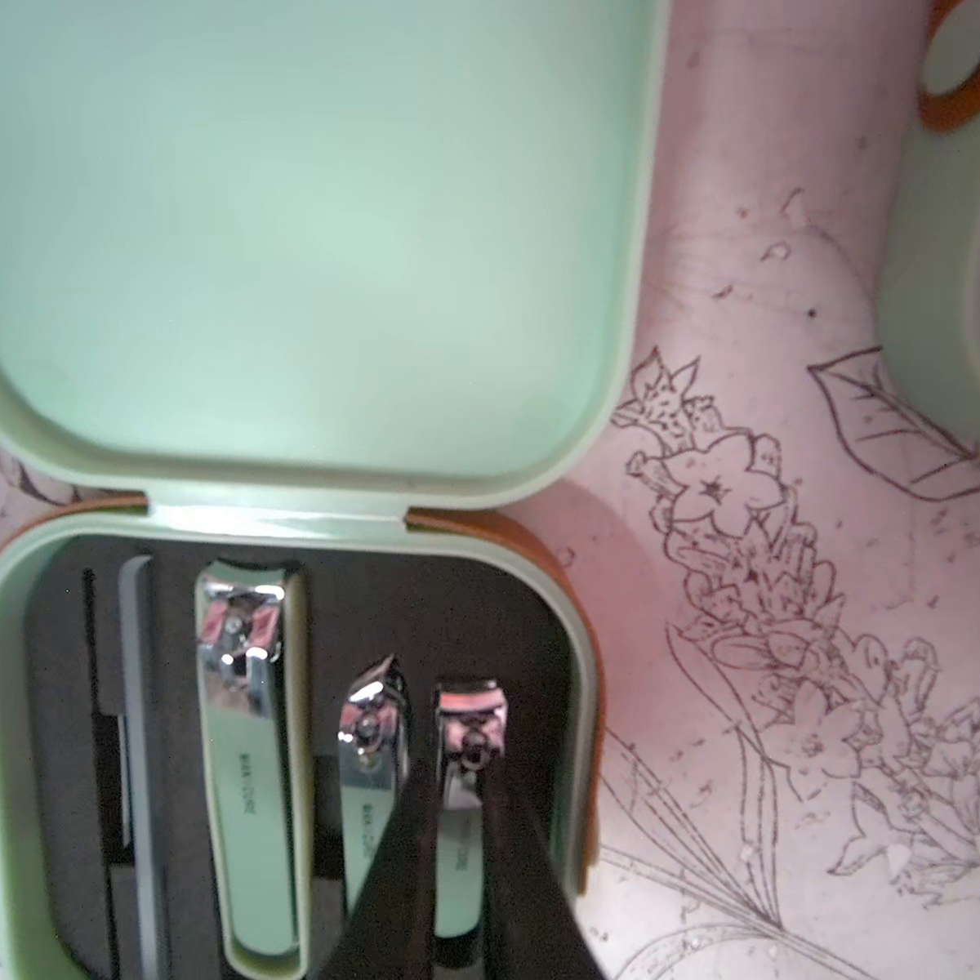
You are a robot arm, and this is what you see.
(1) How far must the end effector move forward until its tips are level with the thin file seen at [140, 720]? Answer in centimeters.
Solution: About 0.9cm.
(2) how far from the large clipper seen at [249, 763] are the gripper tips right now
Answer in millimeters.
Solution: About 38mm.
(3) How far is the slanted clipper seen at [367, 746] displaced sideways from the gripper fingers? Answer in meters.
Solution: 0.017m left.
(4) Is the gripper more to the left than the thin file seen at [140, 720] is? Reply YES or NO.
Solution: NO.
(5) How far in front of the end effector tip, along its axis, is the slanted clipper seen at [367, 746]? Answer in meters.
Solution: About 0.006m.
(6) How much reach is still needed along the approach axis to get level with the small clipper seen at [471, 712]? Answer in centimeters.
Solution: About 0.9cm.
